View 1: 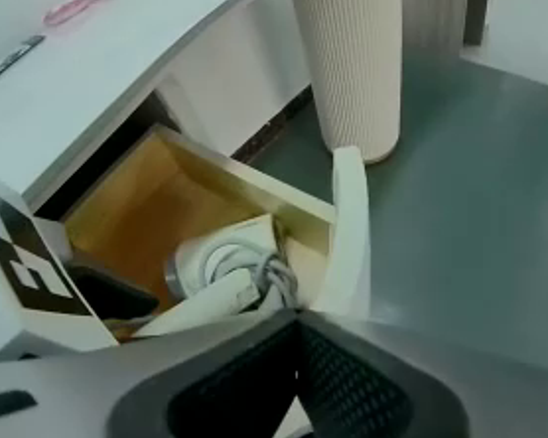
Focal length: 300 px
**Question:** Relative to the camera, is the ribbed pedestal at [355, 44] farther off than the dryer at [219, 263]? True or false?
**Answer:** True.

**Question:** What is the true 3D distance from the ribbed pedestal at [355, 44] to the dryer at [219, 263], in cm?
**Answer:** Estimated: 60.8 centimeters.

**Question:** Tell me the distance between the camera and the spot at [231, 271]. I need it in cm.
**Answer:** 25.2 centimeters or so.

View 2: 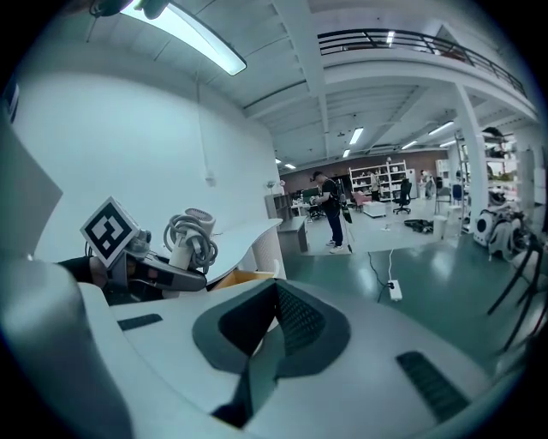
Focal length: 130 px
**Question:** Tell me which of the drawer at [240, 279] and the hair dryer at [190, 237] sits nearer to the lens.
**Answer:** That would be the hair dryer.

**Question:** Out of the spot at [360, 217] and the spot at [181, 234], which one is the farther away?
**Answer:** The spot at [360, 217], it's more distant.

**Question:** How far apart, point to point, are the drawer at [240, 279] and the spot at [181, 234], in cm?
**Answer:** It comes to 63.3 centimeters.

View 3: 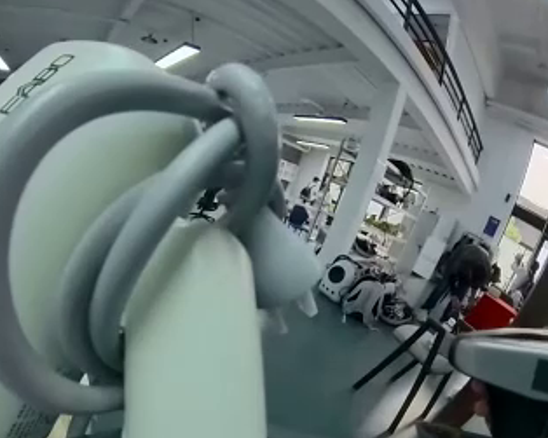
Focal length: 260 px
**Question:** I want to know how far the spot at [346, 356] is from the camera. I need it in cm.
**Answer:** Maybe 176.7 centimeters.

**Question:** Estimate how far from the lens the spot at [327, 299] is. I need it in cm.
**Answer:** Somewhere near 267.4 centimeters.

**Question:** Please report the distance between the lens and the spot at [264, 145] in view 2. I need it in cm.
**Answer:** 230.3 centimeters.

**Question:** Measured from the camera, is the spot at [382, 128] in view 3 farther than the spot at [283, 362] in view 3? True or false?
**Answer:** True.

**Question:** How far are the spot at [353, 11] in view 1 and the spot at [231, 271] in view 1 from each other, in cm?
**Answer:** Roughly 60.3 centimeters.

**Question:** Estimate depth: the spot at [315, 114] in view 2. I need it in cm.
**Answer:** It's roughly 223.0 centimeters from the lens.

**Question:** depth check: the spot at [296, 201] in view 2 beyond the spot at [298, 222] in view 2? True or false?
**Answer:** True.

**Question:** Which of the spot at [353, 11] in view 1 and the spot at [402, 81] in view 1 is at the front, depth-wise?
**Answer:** The spot at [353, 11] in view 1 is closer to the camera.

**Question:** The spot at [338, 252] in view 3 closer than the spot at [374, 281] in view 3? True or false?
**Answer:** False.

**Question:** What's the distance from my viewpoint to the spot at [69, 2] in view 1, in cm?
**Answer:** Roughly 44.2 centimeters.

